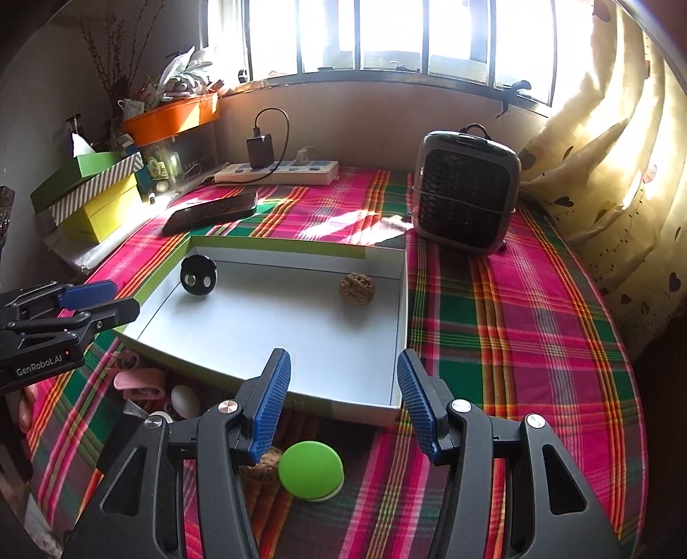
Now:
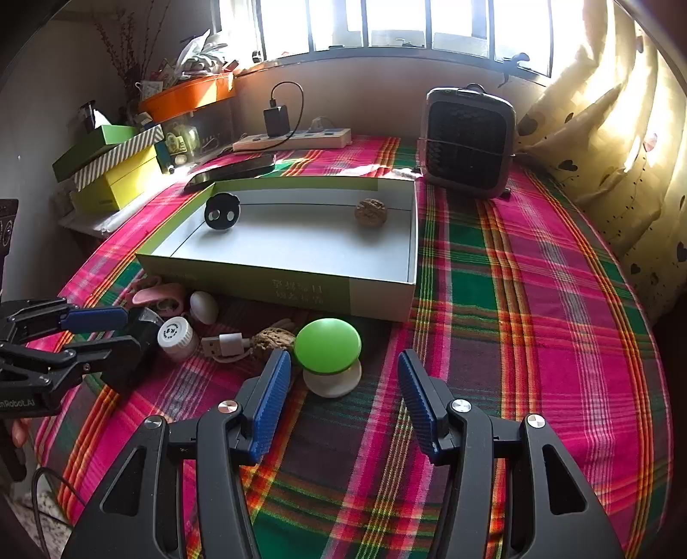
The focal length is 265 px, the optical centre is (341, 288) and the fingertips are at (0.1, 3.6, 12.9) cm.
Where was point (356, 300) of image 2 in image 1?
[338, 412]
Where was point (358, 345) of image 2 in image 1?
[340, 473]
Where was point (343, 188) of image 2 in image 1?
[327, 254]
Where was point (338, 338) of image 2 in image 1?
[321, 465]
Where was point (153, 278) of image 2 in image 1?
[132, 354]
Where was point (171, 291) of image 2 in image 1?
[152, 379]
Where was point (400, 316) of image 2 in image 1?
[384, 423]
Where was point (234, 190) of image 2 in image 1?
[211, 246]
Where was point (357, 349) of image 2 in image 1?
[339, 475]
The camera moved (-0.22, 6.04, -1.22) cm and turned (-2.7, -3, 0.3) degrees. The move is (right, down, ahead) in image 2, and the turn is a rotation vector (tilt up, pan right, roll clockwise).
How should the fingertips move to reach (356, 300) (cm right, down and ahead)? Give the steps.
Same point in image 1: (338, 412)
Lens distortion: too large to triangulate
Depth: about 16.2 cm
Right of the camera = (x - centre x) * depth / focal length = (356 - 341) * 16.2 / 265 = 0.9 cm
Down from the camera = (y - centre y) * depth / focal length = (300 - 288) * 16.2 / 265 = 0.7 cm
Offset = (right, down, depth) - fingertips = (0.9, 0.7, 16.2) - (0.1, 3.6, 12.9) = (0.8, -2.9, 3.3) cm
Between the fingers? no
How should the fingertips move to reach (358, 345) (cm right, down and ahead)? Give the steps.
Same point in image 1: (340, 473)
Lens distortion: too large to triangulate
Depth: about 12.7 cm
Right of the camera = (x - centre x) * depth / focal length = (358 - 341) * 12.7 / 265 = 0.8 cm
Down from the camera = (y - centre y) * depth / focal length = (345 - 288) * 12.7 / 265 = 2.7 cm
Offset = (right, down, depth) - fingertips = (0.8, 2.7, 12.7) - (0.1, 3.6, 12.9) = (0.7, -0.9, -0.2) cm
Between the fingers? yes
